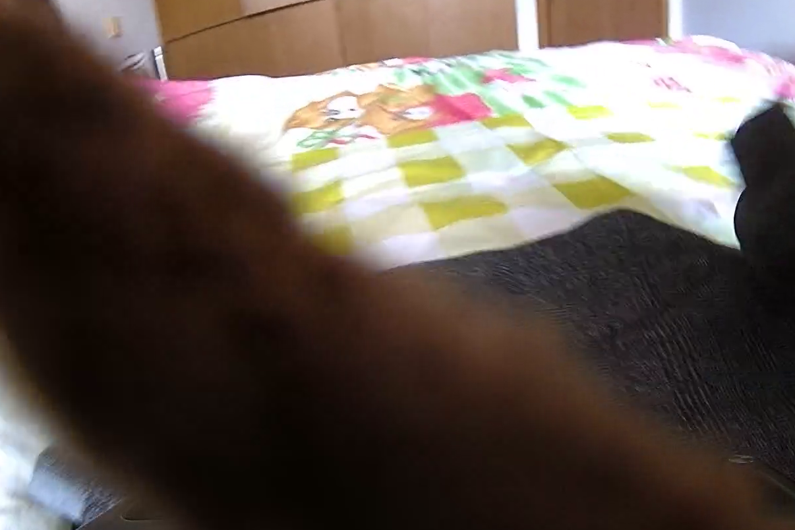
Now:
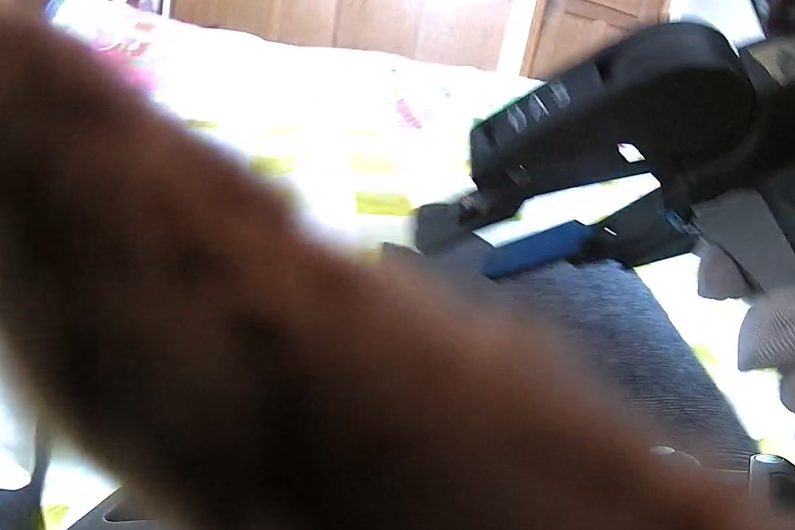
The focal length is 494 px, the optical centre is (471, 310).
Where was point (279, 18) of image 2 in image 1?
[283, 54]
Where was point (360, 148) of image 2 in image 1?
[410, 159]
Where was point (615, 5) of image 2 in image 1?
out of view
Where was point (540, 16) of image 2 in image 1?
out of view
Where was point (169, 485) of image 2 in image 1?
on the gripper
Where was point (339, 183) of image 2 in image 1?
[397, 206]
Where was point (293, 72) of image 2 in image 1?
[311, 99]
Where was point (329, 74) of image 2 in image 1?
[350, 91]
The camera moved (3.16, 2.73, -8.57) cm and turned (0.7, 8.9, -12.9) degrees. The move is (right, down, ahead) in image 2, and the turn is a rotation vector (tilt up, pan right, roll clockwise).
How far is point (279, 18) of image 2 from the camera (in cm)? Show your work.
In image 1: (283, 54)
Lens distortion: too large to triangulate
Estimated depth ≈ 187.8 cm
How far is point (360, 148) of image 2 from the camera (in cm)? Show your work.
In image 1: (410, 159)
Lens distortion: too large to triangulate
Estimated depth ≈ 55.2 cm
